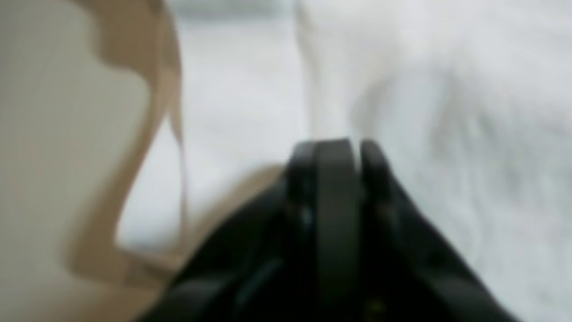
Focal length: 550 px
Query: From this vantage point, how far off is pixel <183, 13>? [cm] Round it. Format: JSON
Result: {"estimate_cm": 16}
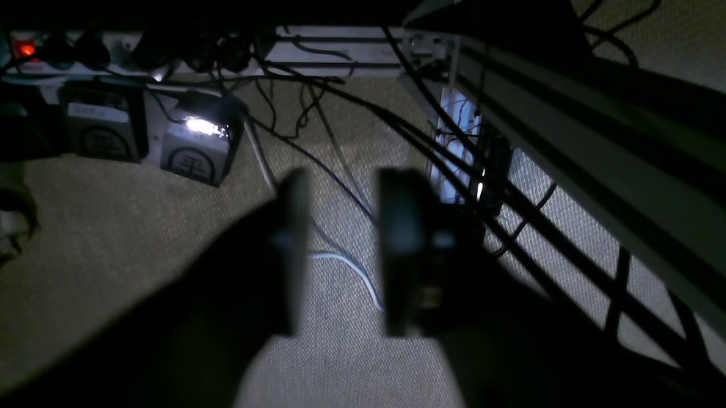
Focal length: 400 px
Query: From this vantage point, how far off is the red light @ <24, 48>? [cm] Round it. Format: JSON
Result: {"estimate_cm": 44}
